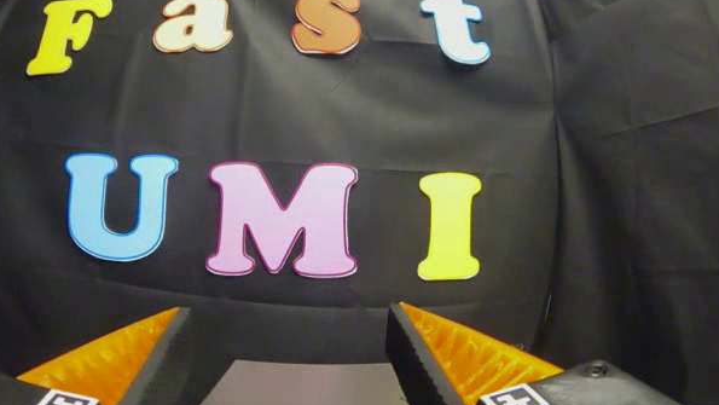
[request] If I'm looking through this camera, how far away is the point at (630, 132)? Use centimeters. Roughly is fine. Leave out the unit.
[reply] 79
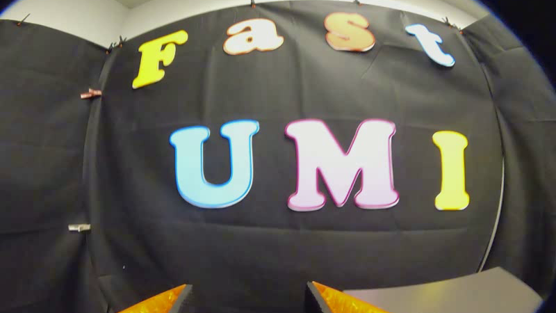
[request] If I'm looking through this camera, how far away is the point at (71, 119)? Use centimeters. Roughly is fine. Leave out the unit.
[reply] 73
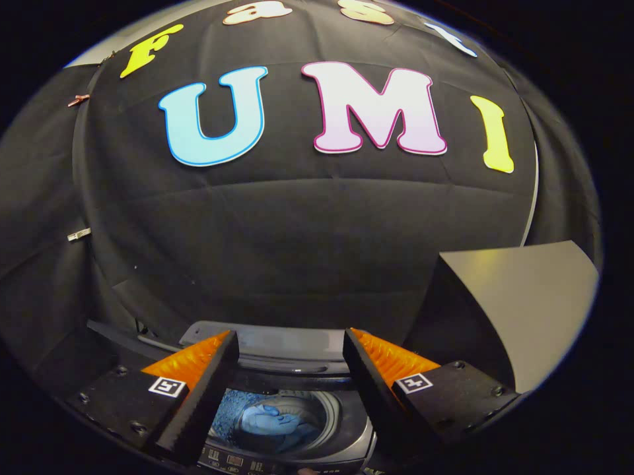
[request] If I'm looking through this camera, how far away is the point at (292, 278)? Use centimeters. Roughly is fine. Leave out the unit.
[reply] 60
